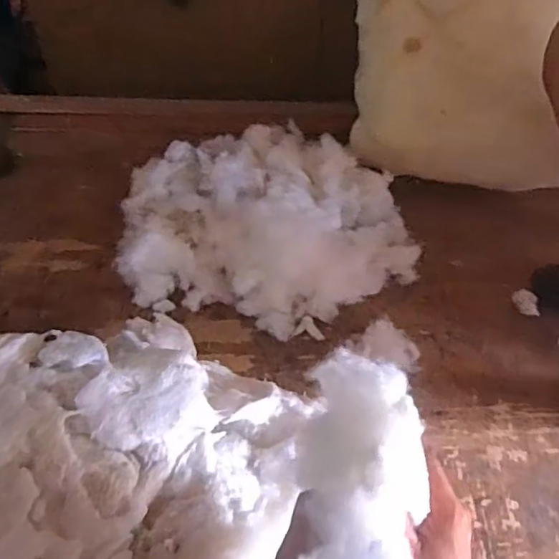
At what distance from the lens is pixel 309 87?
47.11 inches

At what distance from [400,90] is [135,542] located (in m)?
0.81

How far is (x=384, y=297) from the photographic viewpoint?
905 millimetres

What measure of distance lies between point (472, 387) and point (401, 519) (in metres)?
0.50

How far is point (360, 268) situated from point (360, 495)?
1.692ft

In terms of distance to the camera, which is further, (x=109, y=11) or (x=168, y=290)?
(x=109, y=11)

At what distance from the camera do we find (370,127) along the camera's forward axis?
3.540ft

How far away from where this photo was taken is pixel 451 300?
942 mm

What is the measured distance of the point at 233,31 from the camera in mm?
1162

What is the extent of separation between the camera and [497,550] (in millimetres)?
678

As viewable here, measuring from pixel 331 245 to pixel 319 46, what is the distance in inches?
21.31

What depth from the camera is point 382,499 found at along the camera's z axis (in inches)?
14.45

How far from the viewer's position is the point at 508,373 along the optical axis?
83.6 centimetres

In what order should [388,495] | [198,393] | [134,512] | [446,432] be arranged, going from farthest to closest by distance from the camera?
1. [446,432]
2. [198,393]
3. [134,512]
4. [388,495]

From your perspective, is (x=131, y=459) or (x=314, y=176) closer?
(x=131, y=459)

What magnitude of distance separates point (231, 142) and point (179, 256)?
0.32m

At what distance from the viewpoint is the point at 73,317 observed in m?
0.94

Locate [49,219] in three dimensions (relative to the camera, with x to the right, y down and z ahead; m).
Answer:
(-0.477, -0.124, 1.151)

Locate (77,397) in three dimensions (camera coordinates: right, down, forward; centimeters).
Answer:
(-23.1, 13.5, 63.5)

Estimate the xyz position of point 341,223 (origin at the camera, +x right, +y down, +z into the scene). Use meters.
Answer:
(0.099, -0.088, 0.883)

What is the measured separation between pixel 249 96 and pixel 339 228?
1.688ft

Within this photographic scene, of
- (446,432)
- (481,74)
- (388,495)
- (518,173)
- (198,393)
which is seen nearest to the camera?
(388,495)

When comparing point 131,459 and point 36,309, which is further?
point 36,309
